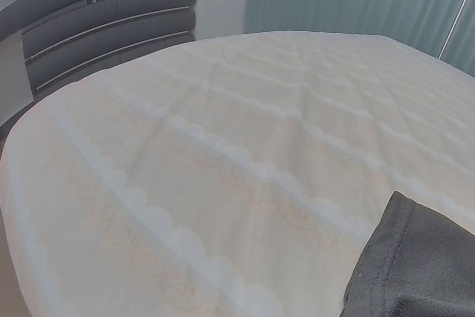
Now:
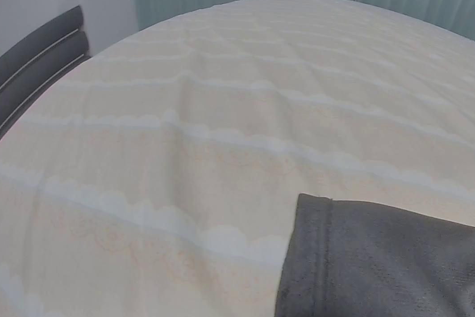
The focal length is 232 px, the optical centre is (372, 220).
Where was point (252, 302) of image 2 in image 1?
[337, 254]
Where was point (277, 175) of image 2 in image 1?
[370, 180]
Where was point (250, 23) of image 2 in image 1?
[353, 58]
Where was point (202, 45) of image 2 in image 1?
[315, 65]
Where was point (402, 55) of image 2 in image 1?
[474, 119]
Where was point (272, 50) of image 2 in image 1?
[371, 88]
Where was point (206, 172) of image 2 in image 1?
[318, 160]
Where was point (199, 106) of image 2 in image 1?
[315, 113]
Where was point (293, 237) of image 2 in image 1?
[376, 222]
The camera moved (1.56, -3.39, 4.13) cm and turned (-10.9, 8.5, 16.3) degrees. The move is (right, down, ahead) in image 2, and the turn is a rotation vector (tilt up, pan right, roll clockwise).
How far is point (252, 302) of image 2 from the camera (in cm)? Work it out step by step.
In image 1: (337, 254)
Lens distortion: too large to triangulate
Estimated depth ~ 9.3 cm
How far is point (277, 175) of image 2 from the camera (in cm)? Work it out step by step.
In image 1: (370, 180)
Lens distortion: too large to triangulate
Estimated depth ~ 13.6 cm
